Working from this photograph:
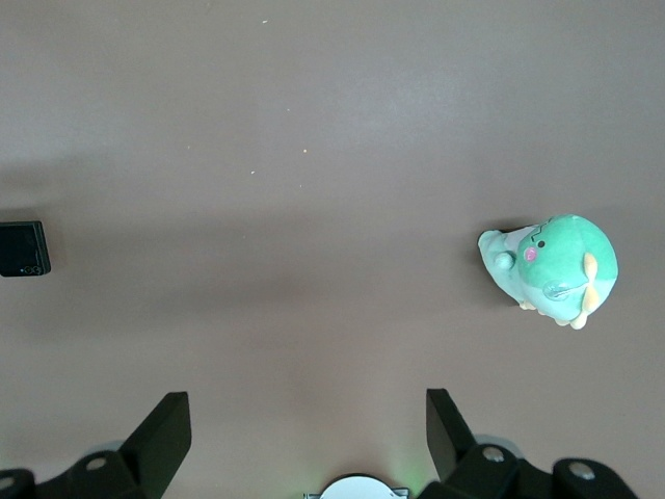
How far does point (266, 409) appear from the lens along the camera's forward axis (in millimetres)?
683

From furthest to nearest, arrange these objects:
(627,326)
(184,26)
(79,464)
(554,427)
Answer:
(554,427) → (627,326) → (184,26) → (79,464)

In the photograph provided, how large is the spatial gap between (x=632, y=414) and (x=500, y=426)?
8.69 inches

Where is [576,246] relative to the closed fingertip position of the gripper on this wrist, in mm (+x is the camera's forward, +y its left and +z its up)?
(273, -275, 64)

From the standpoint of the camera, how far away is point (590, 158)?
572 millimetres

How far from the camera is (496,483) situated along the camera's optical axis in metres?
0.093

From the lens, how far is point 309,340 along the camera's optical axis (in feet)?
2.130

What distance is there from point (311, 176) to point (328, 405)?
383mm

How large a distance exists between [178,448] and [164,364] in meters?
0.587

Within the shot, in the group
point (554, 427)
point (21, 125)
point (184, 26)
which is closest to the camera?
point (184, 26)

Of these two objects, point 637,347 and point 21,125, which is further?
point 637,347

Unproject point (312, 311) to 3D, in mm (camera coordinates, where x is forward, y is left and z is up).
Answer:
(637, 36, -95)

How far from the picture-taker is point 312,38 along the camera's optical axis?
54.1 centimetres

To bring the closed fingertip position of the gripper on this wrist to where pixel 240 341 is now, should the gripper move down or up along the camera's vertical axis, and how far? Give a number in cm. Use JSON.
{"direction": "down", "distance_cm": 8.7}

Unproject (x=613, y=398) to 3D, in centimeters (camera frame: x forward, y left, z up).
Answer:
(66.6, -46.6, -24.7)

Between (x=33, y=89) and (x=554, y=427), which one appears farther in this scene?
(x=554, y=427)

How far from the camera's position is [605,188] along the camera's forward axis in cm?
58.2

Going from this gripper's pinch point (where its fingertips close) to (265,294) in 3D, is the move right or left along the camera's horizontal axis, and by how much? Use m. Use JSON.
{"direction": "left", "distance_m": 0.098}

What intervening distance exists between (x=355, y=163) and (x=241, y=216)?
0.613 feet

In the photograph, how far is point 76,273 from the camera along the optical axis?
0.629m

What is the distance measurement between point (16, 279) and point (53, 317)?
8.1 centimetres

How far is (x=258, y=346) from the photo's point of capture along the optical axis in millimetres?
654

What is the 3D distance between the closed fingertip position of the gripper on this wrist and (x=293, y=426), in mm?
583

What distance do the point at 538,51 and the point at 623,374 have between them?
0.527 meters

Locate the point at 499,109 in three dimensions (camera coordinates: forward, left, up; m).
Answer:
(0.558, -0.229, 0.198)

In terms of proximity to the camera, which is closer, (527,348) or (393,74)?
(393,74)

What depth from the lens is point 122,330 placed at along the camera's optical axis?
65.1 cm
